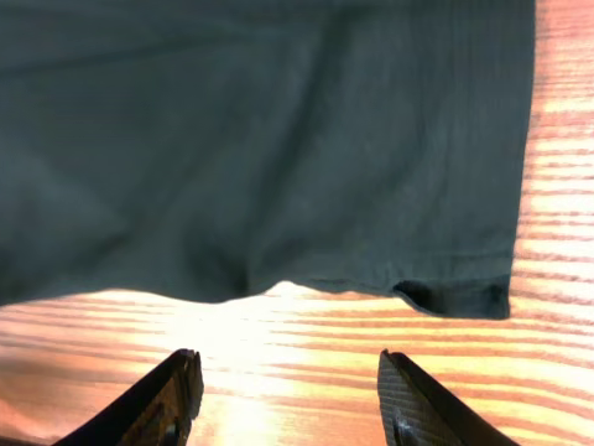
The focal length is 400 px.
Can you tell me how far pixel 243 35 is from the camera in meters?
0.136

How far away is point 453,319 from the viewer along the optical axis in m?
0.165

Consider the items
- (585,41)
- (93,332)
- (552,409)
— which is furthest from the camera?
(93,332)

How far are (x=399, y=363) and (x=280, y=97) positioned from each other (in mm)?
98

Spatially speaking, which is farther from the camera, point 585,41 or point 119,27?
point 119,27

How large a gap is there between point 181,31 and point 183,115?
0.097 ft

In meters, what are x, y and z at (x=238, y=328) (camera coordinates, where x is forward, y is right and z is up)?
(0.201, -0.030, -0.053)

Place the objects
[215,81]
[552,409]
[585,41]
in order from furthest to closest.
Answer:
[552,409] → [215,81] → [585,41]

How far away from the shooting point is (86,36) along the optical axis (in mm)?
151

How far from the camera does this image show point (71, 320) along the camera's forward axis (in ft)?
0.778

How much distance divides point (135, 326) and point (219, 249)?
0.093m

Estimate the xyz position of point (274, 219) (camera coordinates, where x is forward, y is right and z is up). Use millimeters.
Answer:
(160, -9, 1)

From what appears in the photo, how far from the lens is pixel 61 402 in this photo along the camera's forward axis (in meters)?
0.283

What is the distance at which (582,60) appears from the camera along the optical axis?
0.379 ft

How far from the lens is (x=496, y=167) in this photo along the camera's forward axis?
0.436 ft

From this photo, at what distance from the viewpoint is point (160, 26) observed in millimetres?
142

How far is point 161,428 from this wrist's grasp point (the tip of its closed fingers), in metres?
0.034

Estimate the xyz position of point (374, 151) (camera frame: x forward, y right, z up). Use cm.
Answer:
(14.1, 2.7, 2.5)

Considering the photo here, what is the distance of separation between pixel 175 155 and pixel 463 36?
0.363ft

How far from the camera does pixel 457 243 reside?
0.486ft

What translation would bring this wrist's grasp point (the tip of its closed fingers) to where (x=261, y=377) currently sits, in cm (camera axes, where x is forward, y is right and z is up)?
(11.7, -1.7, -4.7)

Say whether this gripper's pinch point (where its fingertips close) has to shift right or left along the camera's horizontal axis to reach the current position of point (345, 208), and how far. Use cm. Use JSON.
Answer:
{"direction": "right", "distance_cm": 2.0}

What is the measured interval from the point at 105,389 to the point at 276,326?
14.6cm

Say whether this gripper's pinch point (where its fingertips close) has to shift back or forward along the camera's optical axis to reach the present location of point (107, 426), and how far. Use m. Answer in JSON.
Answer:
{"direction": "back", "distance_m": 0.038}

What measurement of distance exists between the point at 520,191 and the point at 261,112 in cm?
9.3

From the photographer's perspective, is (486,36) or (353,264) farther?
(353,264)

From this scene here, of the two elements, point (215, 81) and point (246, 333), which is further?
point (246, 333)
